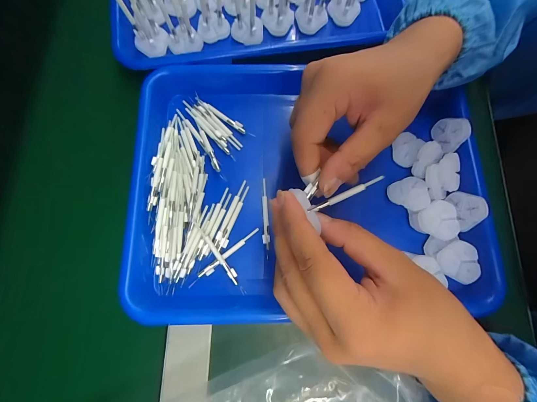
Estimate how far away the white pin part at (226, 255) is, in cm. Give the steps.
Opposite edges: (188, 285), (258, 231)
Actual size ≈ 8.3 cm
Apparent size = sqrt((258 - 188)^2 + (285 - 231)^2) = 88 px
Focal length ≈ 260 px
Depth = focal length * actual size / apparent size = 260 * 8.3 / 88 = 24.5 cm
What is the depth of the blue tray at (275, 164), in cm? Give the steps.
Opposite edges: (124, 236), (498, 236)
Actual size ≈ 37.9 cm
Apparent size = 498 - 124 = 374 px
Depth = focal length * actual size / apparent size = 260 * 37.9 / 374 = 26.3 cm
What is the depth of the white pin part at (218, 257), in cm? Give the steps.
Opposite edges: (194, 221), (237, 283)
Actual size ≈ 7.0 cm
Apparent size = sqrt((237 - 194)^2 + (283 - 221)^2) = 75 px
Depth = focal length * actual size / apparent size = 260 * 7.0 / 75 = 24.3 cm
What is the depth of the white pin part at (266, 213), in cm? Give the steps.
Opposite edges: (265, 179), (266, 255)
Actual size ≈ 7.5 cm
Apparent size = sqrt((266 - 265)^2 + (255 - 179)^2) = 76 px
Depth = focal length * actual size / apparent size = 260 * 7.5 / 76 = 25.7 cm
